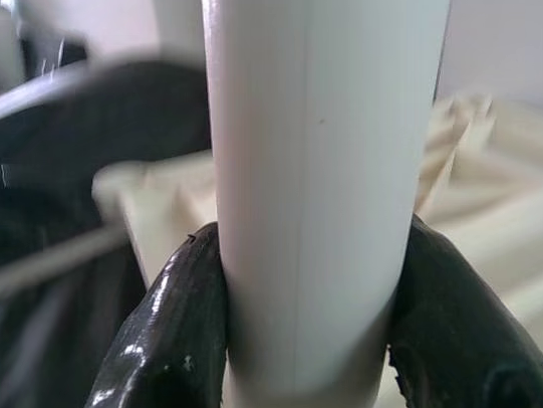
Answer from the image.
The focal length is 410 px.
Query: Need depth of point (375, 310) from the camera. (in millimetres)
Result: 70 mm, roughly.
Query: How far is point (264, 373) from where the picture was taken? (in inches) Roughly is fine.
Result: It's about 3 in away.
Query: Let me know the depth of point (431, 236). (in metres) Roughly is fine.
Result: 0.07 m from the camera.
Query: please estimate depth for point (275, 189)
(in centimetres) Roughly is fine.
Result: Depth: 6 cm.
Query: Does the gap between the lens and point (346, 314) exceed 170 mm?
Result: Nope
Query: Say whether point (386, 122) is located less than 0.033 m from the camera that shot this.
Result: Nope
